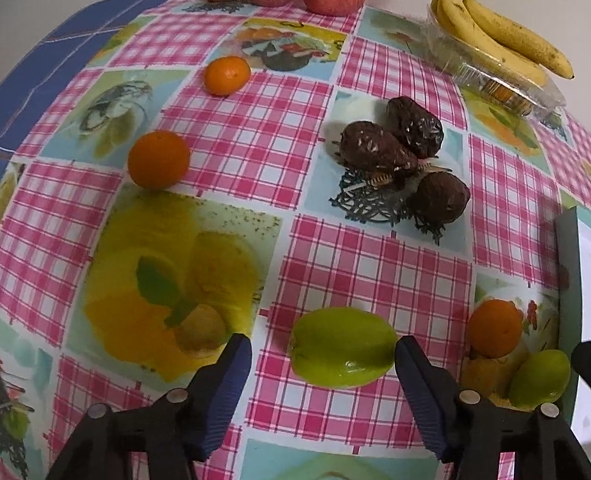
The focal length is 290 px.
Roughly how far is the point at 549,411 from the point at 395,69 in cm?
29.2

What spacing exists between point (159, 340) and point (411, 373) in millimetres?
125

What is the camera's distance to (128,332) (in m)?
0.137

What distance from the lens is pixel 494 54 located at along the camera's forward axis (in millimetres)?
197

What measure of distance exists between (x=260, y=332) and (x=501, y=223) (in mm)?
196

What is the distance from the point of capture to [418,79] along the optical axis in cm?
23.6

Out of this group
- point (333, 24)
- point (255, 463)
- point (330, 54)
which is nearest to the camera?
point (255, 463)

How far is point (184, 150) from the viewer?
16.0 centimetres

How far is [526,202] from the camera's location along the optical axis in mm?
195

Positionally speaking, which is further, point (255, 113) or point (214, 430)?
point (255, 113)

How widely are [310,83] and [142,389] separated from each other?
0.805 ft

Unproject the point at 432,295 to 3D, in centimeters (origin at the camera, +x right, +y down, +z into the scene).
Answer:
(8.3, 3.3, 16.0)

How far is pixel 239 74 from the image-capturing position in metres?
0.187

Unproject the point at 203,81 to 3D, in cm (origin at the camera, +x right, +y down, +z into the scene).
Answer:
(-7.2, -12.1, 19.1)

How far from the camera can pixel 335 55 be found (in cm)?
23.7

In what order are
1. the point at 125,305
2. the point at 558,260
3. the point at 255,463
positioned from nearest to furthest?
the point at 255,463 → the point at 125,305 → the point at 558,260

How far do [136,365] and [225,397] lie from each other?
0.089 m

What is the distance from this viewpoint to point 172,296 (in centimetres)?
14.7

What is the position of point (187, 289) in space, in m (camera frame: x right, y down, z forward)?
(-0.060, 0.026, 0.150)

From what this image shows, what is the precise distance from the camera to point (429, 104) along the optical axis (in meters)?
0.219

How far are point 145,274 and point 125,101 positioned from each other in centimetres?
16.3

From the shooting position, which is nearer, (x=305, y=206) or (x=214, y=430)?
(x=214, y=430)

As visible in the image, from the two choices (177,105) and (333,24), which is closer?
(177,105)
